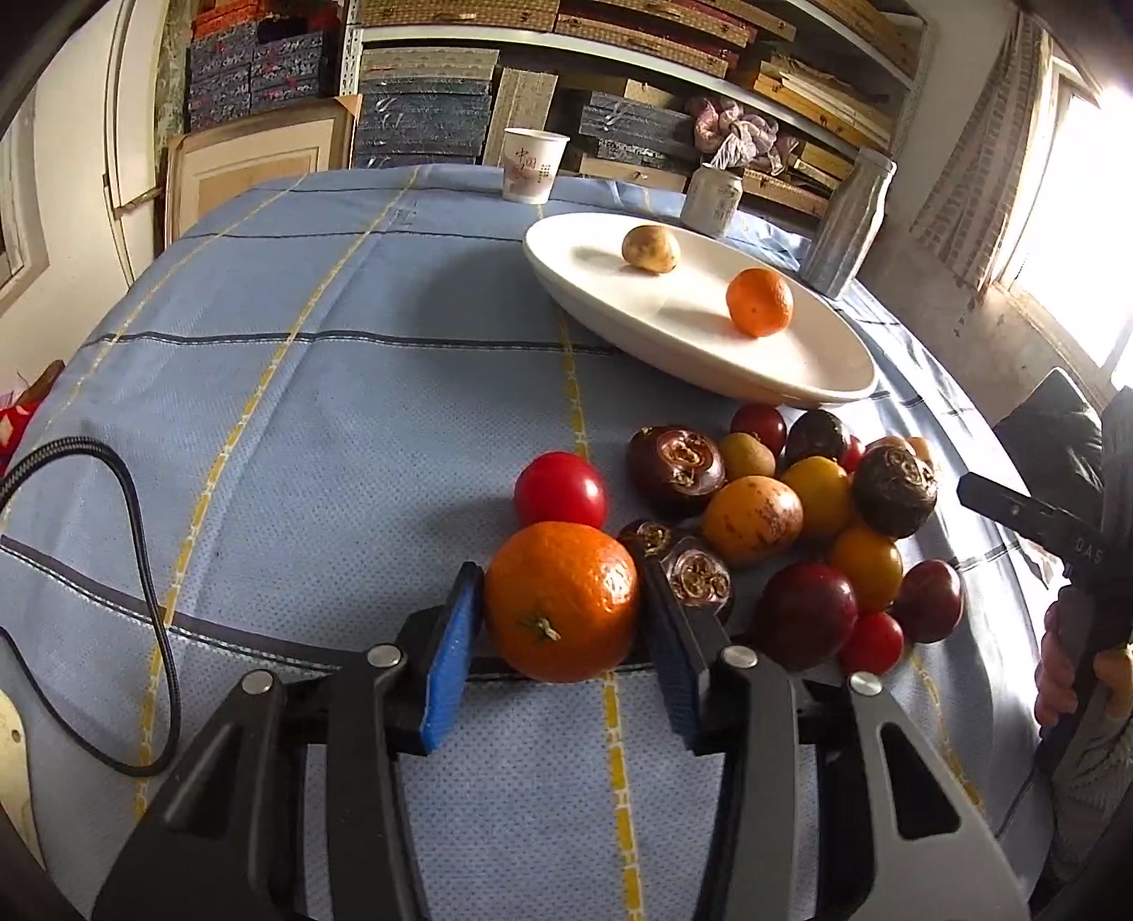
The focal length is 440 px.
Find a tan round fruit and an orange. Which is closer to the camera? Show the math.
Tan round fruit: at (753, 516), depth ≈ 14.1 cm
Orange: at (560, 586), depth ≈ 10.4 cm
Comparison: 10.4 < 14.1
Closer to the camera: orange
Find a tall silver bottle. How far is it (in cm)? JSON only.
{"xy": [855, 212], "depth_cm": 36.6}
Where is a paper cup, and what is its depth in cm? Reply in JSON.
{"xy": [532, 154], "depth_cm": 37.6}
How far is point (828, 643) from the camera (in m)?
0.121
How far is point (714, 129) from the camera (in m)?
0.989
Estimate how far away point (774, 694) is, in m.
0.064
